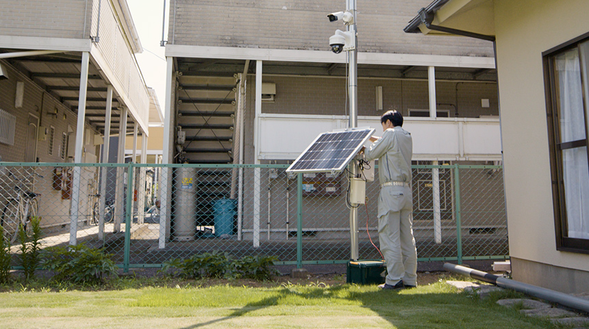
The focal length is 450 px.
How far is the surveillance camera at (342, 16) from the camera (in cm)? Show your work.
Endpoints: (326, 16), (354, 16)
True size ≈ 34.1 cm
Apparent size = 354 − 326 = 28 px
Distance from the camera = focal length × true size / apparent size = 450 × 34.1 / 28 = 548.0 cm
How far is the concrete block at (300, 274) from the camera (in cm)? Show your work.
Endpoints: (290, 273), (308, 273)
True size ≈ 23.2 cm
Apparent size = 308 − 290 = 18 px
Distance from the camera = focal length × true size / apparent size = 450 × 23.2 / 18 = 580.0 cm
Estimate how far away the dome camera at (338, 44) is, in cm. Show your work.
Endpoints: (337, 34), (337, 53)
True size ≈ 23.4 cm
Apparent size = 53 − 34 = 19 px
Distance from the camera = focal length × true size / apparent size = 450 × 23.4 / 19 = 554.2 cm
